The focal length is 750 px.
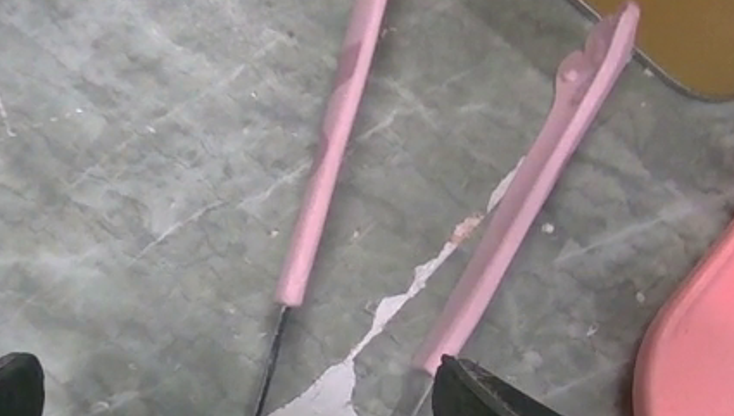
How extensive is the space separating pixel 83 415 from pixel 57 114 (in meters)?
0.071

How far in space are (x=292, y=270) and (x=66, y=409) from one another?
0.200 feet

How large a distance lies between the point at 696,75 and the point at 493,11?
0.053 m

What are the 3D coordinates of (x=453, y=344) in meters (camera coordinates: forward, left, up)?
(0.182, -0.020, -0.033)

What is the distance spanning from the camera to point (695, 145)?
209mm

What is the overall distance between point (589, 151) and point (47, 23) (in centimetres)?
13.9

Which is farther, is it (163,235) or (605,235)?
(605,235)

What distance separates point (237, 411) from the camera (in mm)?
167

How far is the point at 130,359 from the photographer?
16.5cm

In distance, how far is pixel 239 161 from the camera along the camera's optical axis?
18.0 cm

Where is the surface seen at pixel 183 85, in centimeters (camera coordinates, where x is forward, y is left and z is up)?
(18.1, 4.5, 3.0)

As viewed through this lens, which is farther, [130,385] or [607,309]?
[607,309]

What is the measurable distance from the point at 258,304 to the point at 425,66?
74mm

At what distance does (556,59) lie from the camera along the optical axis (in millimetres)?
205

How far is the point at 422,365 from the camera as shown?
180 mm

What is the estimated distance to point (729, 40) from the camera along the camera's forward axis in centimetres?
18.9

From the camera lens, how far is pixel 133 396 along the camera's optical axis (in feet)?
0.535

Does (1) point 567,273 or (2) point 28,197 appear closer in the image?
(2) point 28,197

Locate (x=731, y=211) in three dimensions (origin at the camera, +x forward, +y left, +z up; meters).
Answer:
(0.207, -0.093, -0.002)

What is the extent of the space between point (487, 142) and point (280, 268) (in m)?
0.062

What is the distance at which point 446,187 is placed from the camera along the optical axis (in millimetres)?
191
